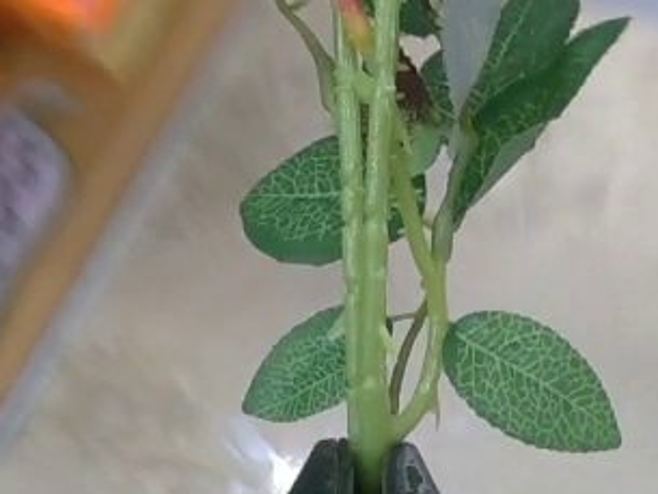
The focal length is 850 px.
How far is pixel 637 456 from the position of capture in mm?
355

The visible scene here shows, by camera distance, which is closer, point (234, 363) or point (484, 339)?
point (484, 339)

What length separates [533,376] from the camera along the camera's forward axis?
0.441 feet

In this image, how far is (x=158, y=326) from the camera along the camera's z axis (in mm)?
435

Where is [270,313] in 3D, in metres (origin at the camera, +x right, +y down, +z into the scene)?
(-0.029, 0.034, 0.424)

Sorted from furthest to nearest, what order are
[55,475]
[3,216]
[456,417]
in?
[3,216] > [55,475] > [456,417]

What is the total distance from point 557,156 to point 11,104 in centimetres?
29.5

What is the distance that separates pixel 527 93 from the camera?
13.8cm

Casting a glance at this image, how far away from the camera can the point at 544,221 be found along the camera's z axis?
0.413m

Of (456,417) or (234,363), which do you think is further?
(234,363)

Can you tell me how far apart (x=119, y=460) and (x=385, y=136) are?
32.6cm

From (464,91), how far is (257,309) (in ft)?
1.003

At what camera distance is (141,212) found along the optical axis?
18.37 inches

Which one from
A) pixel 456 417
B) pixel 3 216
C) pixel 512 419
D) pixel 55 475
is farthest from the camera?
pixel 3 216

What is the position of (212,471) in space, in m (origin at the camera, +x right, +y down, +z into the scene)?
(-0.055, 0.106, 0.396)

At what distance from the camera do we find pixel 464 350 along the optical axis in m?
0.138

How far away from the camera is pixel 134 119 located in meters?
0.475

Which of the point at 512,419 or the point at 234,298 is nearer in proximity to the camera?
the point at 512,419

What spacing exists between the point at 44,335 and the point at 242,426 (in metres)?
0.116

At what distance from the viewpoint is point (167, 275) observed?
0.447 meters

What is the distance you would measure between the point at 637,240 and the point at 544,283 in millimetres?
49

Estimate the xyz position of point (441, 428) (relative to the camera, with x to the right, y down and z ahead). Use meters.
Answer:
(0.051, 0.083, 0.379)

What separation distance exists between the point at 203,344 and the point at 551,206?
184 mm
